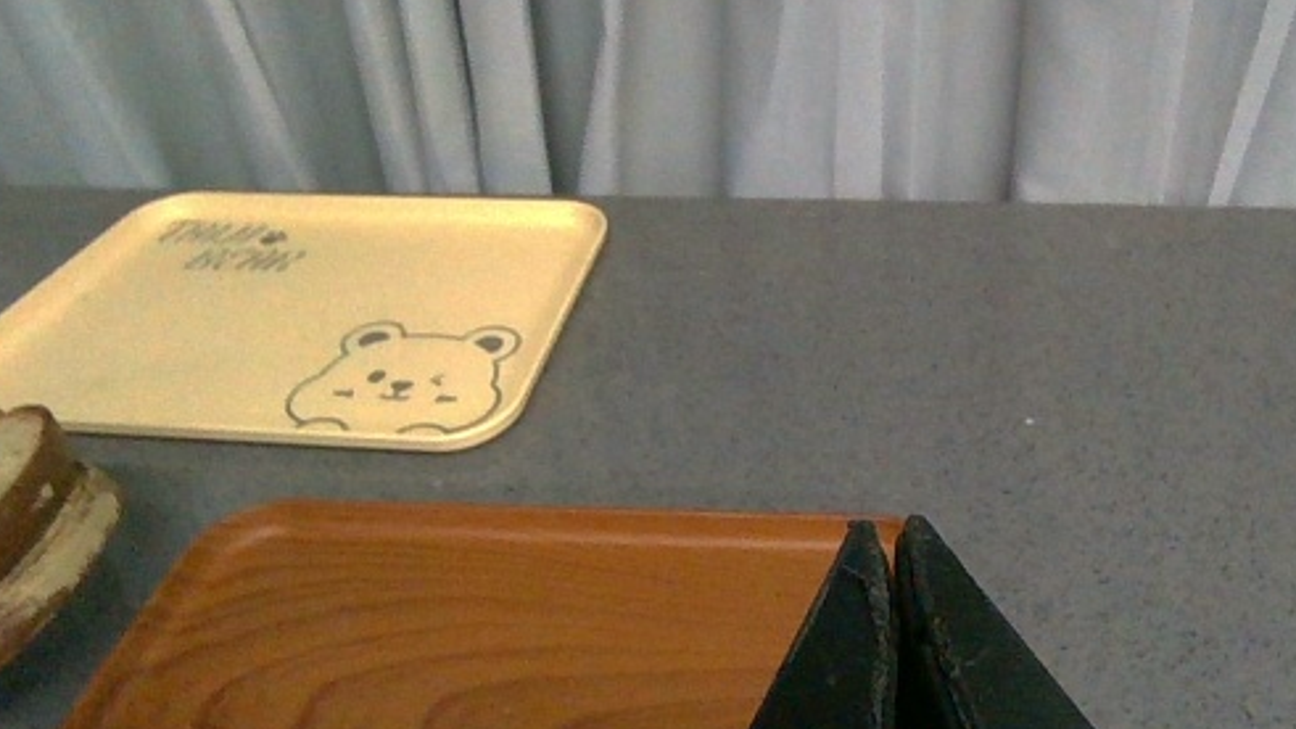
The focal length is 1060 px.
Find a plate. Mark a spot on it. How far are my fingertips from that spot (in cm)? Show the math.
Where the fingertips would meet: at (887, 549), depth ≈ 10.0 cm
Plate: at (310, 320), depth ≈ 58.4 cm
Ahead = object depth − fingertip depth = 58.4 − 10.0 = 48.4 cm
Right of the fingertips ≈ -28.4 cm
Down from the fingertips ≈ -1.8 cm
Straight-line distance = √(ahead² + right² + down²) = √(48.4² + (-28.4)² + (-1.8)²) = 56.1 cm
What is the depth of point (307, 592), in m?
0.417
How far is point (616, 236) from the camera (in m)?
0.665
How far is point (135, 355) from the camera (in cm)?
55.9
